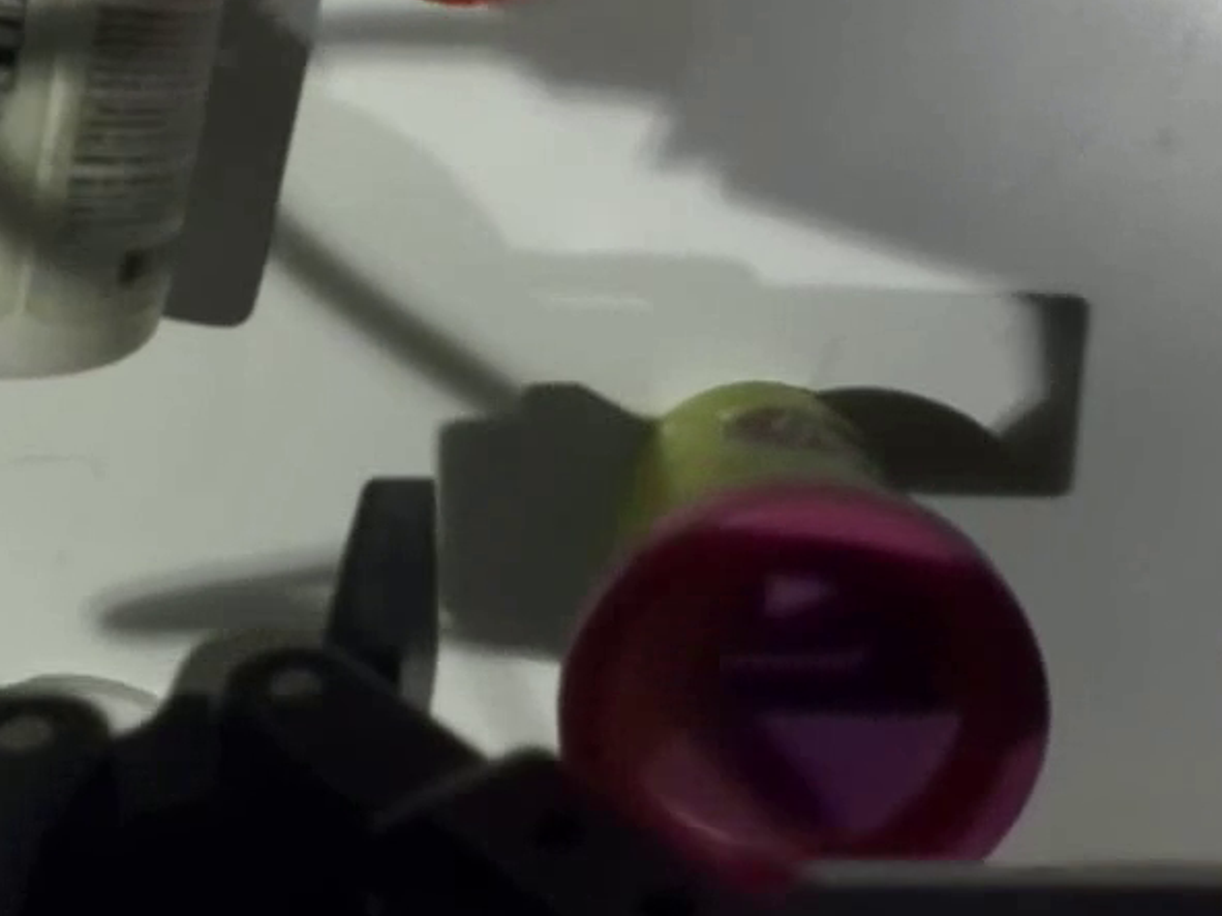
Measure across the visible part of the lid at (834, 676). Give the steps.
Real size ≈ 4.8 cm
Opposite edges: (561, 702), (1039, 657)
Size in the image = √((1039 − 561)² + (702 − 657)²) = 480 px
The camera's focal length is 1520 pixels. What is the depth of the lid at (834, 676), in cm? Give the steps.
Depth = focal length × real size / size in the image = 1520 × 4.8 / 480 = 15.2 cm
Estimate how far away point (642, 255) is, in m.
0.200
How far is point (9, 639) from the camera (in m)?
0.220
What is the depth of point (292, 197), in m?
0.200
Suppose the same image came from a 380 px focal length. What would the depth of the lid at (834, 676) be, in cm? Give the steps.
Depth = focal length × real size / size in the image = 380 × 4.8 / 480 = 3.8 cm
